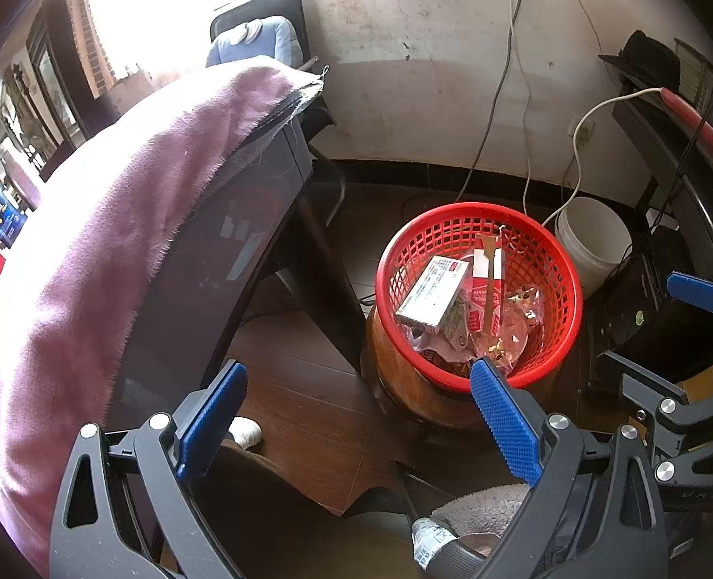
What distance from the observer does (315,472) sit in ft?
2.238

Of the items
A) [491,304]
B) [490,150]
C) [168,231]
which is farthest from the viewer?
[490,150]

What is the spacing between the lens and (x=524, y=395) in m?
0.078

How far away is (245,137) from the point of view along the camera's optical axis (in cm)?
13.6

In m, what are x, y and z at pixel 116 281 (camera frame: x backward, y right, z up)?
(-0.087, -0.099, 0.003)

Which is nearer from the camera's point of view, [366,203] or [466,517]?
[466,517]

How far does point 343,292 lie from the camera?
42.7 centimetres

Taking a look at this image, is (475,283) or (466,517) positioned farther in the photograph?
(475,283)

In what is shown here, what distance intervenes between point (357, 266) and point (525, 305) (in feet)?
2.608

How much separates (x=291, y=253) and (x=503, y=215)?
0.230 meters

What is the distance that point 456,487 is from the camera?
1.973ft

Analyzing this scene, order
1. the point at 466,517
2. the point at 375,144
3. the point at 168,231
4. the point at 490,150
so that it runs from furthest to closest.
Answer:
the point at 375,144 → the point at 490,150 → the point at 466,517 → the point at 168,231

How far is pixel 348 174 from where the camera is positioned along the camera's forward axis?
1.160 m

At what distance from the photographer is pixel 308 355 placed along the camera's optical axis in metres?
0.864

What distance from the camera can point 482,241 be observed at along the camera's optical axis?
0.286 m

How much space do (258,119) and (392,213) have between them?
100.5 cm

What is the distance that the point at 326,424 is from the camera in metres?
0.752

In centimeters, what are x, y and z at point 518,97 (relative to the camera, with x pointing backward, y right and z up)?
(-64.6, 51.4, 60.6)

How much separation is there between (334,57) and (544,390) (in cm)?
105.7

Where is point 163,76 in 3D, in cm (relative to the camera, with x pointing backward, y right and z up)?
(-81.5, -89.8, 97.5)

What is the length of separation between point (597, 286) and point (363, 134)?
0.956 metres

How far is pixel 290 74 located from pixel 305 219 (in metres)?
0.137

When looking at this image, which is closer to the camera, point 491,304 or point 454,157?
point 491,304
